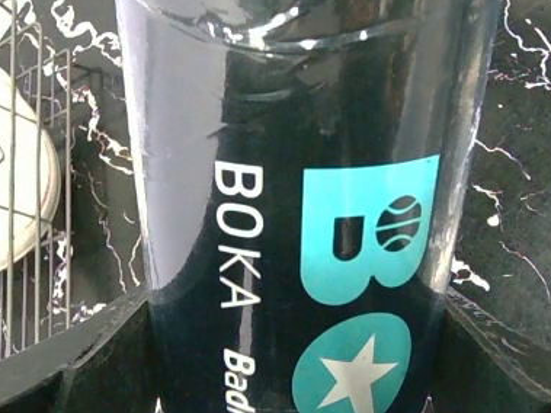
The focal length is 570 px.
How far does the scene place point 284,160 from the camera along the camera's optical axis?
0.083m

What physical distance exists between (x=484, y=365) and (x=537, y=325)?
200mm

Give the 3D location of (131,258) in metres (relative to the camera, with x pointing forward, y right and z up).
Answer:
(0.422, -0.106, -0.038)

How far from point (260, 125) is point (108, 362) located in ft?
0.159

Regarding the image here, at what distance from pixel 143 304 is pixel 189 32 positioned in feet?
0.209

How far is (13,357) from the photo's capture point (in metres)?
0.094

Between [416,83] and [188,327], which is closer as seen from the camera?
[416,83]

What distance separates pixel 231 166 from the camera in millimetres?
85

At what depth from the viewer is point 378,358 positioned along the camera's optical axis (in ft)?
0.333

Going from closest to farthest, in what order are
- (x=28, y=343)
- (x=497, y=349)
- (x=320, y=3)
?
(x=320, y=3)
(x=497, y=349)
(x=28, y=343)

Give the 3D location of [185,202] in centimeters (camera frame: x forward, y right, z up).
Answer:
(9.2, -1.4, 0.1)

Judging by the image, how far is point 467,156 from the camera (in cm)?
9.8

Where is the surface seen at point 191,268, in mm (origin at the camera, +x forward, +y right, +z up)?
(97, -14, -11)

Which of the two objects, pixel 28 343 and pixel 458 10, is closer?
pixel 458 10

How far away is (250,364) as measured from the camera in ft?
0.329

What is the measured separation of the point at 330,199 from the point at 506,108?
0.825 ft

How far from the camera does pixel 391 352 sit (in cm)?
10.3

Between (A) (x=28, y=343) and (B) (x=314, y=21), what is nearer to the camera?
(B) (x=314, y=21)

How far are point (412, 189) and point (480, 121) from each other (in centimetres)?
24.1

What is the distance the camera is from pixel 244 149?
8.3 centimetres

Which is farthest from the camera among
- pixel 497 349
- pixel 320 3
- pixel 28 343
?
pixel 28 343

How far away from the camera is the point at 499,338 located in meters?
0.101
